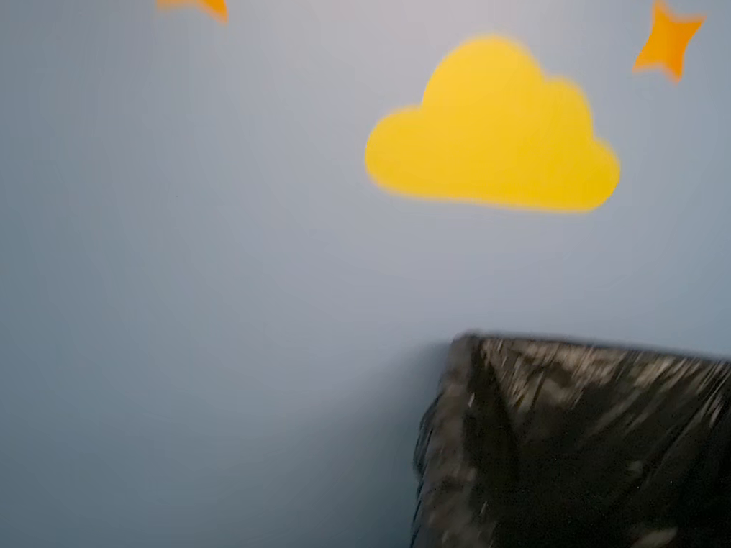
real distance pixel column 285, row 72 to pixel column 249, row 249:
135mm
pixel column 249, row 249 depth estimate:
460mm
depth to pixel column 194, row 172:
441mm
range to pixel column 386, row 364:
497mm
